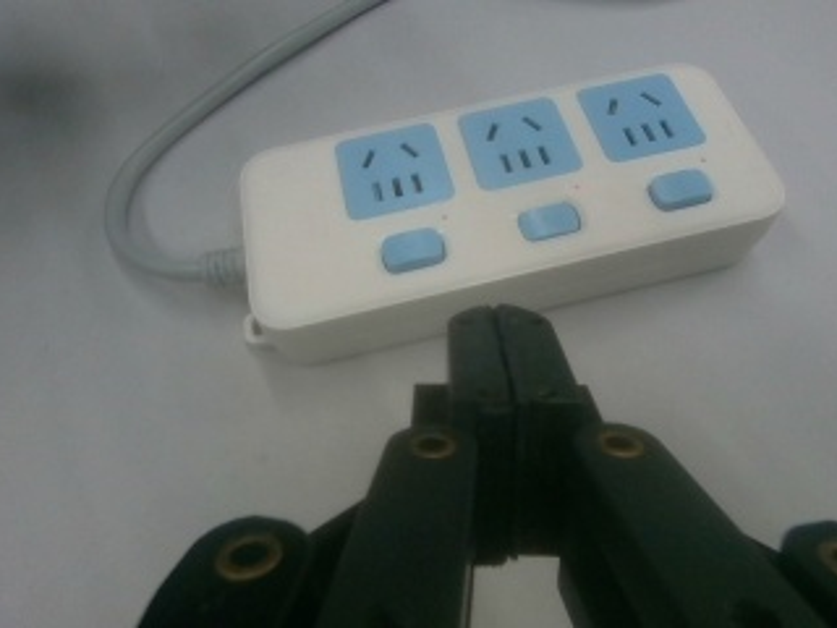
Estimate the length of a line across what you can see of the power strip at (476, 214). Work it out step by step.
True size ≈ 16.5 cm
Opposite edges: (248, 266), (761, 151)
Size in pixels = √((761 - 248)² + (266 - 151)²) = 526 px
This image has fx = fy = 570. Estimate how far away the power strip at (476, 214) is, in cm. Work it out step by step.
Depth = focal length × true size / size in pixels = 570 × 16.5 / 526 = 17.9 cm
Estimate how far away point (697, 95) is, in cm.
19.4
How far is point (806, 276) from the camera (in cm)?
19.4
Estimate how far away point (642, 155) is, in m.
0.182
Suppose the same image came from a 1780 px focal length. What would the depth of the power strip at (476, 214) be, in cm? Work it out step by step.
Depth = focal length × true size / size in pixels = 1780 × 16.5 / 526 = 55.8 cm
